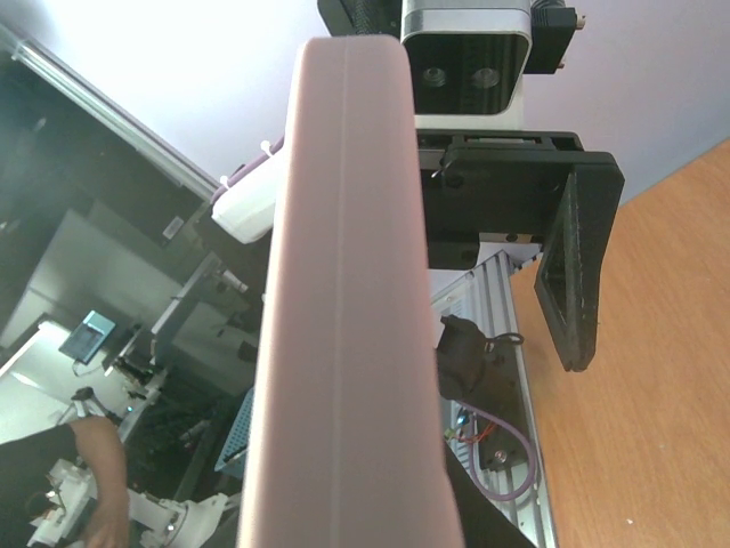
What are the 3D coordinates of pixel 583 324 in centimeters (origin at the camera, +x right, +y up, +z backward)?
(7.8, -1.9, -15.8)

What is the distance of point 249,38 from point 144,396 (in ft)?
9.98

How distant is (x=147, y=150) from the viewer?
779 millimetres

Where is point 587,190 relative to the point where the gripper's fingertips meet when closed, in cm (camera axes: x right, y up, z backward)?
(9.0, 6.6, -8.2)

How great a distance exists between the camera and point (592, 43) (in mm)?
609

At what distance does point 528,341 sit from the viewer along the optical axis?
64.8cm

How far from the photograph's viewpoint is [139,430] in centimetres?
316.3

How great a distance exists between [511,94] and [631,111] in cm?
61.6

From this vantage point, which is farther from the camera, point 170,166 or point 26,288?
point 26,288

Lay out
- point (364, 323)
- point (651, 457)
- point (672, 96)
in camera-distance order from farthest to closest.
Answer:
point (672, 96) → point (651, 457) → point (364, 323)

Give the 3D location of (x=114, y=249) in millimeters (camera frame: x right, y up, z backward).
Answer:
(-1718, 148, -3095)

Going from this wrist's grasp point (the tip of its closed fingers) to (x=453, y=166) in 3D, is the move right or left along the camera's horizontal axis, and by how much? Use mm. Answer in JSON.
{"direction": "right", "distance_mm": 39}

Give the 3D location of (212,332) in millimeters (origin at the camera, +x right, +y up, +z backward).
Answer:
(-1067, -443, -3204)

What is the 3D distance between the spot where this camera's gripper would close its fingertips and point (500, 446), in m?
0.53

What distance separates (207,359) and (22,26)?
2.84 metres

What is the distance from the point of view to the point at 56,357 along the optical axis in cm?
323.8

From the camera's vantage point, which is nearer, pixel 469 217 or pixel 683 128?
pixel 469 217

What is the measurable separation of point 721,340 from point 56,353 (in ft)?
12.56

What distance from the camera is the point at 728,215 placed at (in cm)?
52.2

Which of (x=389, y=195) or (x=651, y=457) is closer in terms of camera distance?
(x=389, y=195)

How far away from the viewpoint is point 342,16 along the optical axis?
0.24m

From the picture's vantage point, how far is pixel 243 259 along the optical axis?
0.49m

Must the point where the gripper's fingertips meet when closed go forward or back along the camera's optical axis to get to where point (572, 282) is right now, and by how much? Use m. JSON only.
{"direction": "forward", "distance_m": 0.073}

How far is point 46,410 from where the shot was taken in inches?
132.11

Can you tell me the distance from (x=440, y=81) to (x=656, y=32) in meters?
0.61

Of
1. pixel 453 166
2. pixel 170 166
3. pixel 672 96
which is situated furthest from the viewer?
pixel 170 166

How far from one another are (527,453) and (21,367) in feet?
12.78
